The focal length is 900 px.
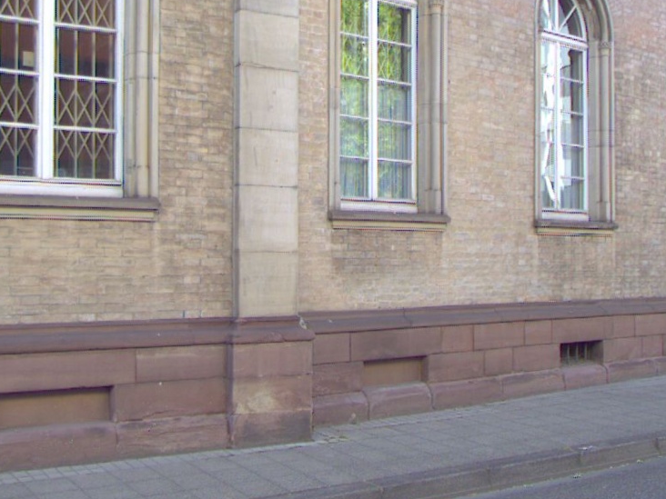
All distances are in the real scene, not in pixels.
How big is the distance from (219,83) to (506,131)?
381 centimetres

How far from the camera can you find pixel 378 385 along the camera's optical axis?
26.9 feet

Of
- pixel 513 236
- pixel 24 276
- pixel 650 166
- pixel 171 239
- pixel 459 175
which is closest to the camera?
pixel 24 276

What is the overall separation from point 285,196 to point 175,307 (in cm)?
124

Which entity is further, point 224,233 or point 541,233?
point 541,233

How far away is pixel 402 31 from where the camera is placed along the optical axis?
8861mm

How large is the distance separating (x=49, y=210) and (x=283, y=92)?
2082 millimetres

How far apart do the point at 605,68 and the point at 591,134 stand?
2.56 ft

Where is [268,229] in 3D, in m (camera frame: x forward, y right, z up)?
(6.99, -0.51, 0.15)

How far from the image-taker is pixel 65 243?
618 cm

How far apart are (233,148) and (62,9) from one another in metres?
1.66

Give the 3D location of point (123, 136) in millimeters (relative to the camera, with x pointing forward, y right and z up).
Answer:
(6511, -1560, 805)

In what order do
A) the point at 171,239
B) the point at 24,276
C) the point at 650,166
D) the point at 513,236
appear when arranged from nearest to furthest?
the point at 24,276, the point at 171,239, the point at 513,236, the point at 650,166

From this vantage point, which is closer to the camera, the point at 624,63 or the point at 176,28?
the point at 176,28

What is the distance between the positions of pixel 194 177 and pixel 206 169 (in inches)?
4.2

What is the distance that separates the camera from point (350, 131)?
8.61 metres

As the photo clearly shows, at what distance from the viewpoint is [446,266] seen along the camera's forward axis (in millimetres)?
9004

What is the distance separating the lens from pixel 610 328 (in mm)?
10853

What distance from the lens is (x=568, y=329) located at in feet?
33.7

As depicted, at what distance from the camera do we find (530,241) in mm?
9946

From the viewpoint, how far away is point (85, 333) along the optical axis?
6.18 meters

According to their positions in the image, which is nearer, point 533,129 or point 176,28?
point 176,28

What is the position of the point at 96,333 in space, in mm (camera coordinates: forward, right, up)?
(6240, -1681, -573)
